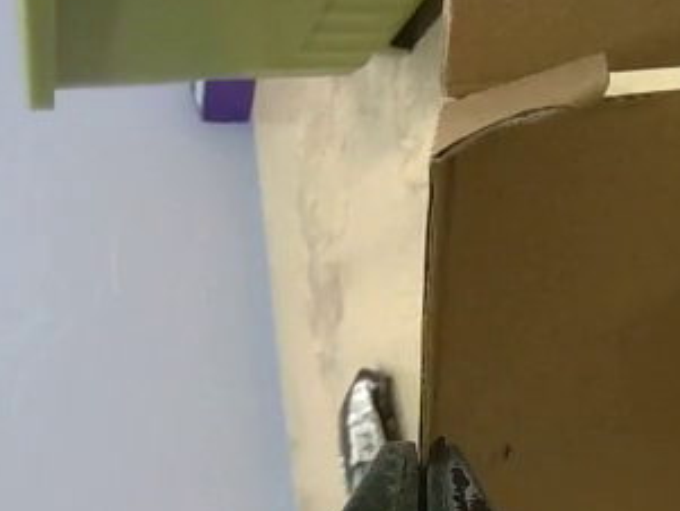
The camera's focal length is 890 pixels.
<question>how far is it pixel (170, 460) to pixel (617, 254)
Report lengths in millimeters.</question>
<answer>605</answer>
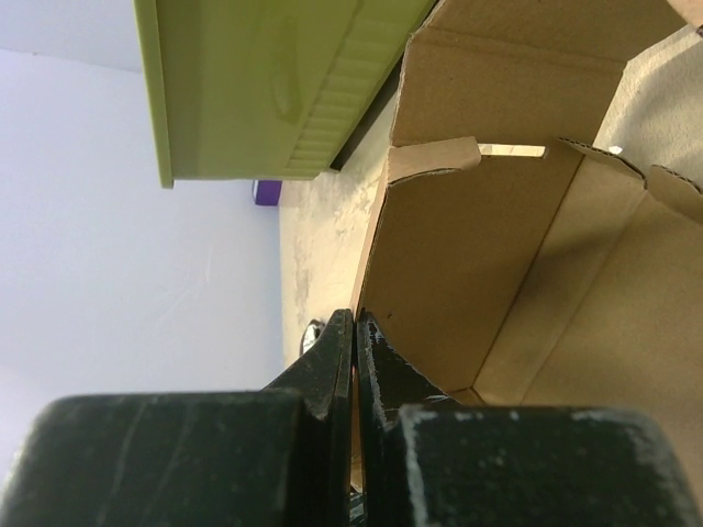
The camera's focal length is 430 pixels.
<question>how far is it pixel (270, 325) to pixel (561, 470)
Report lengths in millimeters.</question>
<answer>729</answer>
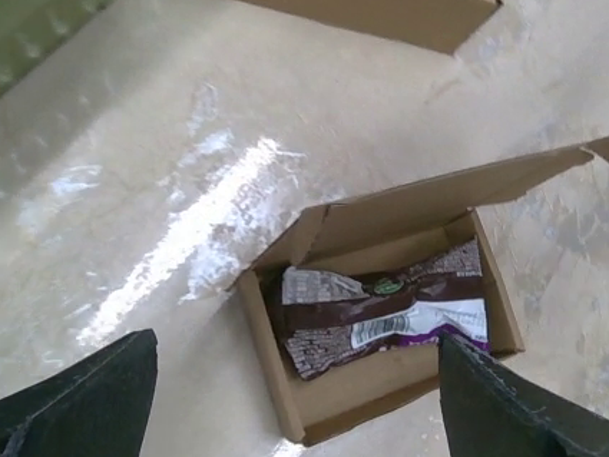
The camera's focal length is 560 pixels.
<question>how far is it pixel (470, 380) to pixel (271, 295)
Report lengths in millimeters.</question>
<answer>168</answer>
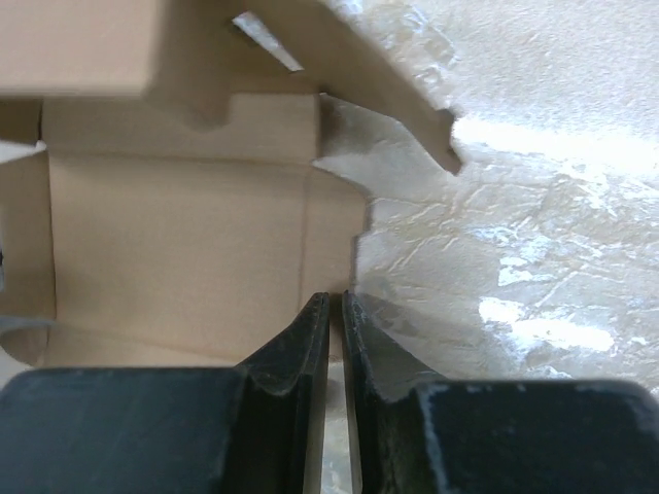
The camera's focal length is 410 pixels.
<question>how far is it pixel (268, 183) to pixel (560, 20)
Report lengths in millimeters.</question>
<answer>110</answer>
